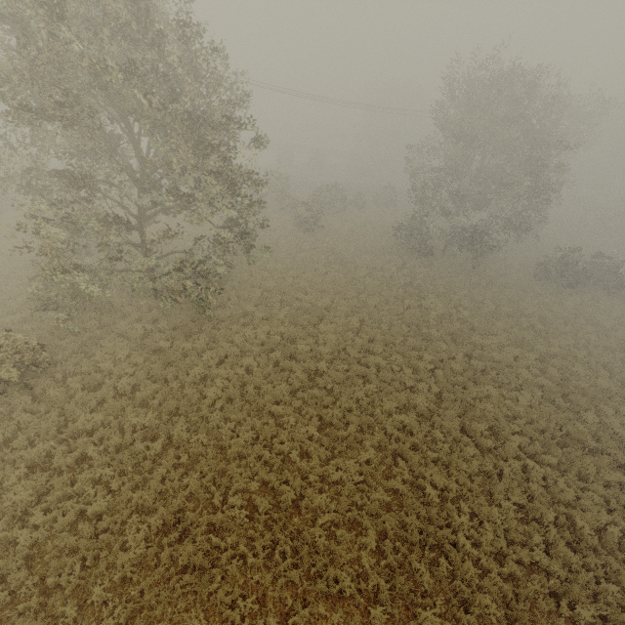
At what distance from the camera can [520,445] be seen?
13.1 metres

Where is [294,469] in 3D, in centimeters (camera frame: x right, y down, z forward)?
(-64, 553, 1102)

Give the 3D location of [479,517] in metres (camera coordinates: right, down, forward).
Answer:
(5.41, 6.61, 10.10)

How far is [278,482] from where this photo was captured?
10289 mm

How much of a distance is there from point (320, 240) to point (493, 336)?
15463 mm

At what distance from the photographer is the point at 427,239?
91.6ft

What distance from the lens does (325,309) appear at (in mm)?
19766

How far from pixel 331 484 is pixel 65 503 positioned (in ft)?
26.5

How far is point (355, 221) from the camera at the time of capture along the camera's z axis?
34938mm

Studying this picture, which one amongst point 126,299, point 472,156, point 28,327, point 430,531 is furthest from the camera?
point 472,156

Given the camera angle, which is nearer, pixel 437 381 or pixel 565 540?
pixel 565 540

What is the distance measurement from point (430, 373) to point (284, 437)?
27.0ft

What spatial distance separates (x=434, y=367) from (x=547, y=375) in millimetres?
6261

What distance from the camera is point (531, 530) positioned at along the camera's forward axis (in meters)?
10.2

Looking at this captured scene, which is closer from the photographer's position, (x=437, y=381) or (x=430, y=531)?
(x=430, y=531)

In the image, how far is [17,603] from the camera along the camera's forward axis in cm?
743

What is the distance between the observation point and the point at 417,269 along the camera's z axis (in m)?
25.7

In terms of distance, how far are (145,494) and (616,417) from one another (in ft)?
66.9

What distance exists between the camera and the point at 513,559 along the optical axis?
9531 mm

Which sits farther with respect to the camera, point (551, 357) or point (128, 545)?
point (551, 357)

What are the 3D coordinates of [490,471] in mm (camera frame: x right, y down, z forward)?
(6666, 5935, 11688)

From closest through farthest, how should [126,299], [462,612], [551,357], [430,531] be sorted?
[462,612] < [430,531] < [126,299] < [551,357]

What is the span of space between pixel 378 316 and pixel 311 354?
5755mm
